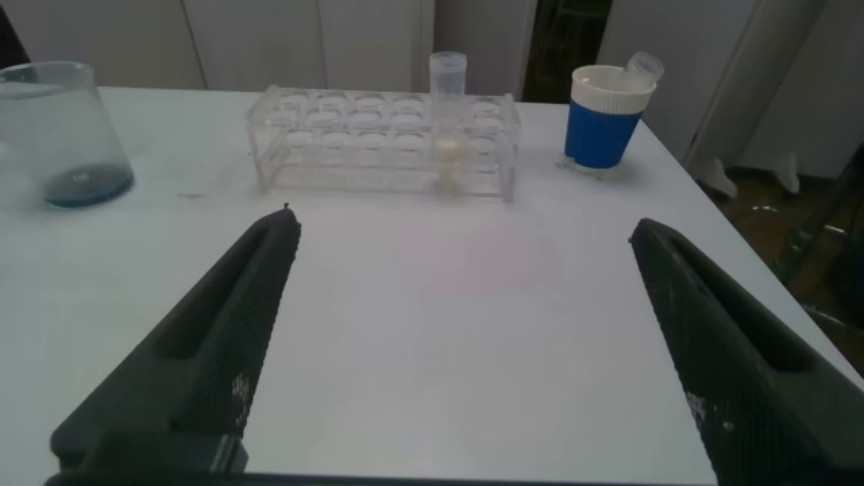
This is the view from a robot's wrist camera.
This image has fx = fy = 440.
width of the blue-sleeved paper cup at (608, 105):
6 centimetres.
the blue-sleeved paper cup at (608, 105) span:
11 centimetres.
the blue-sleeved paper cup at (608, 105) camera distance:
40 centimetres.
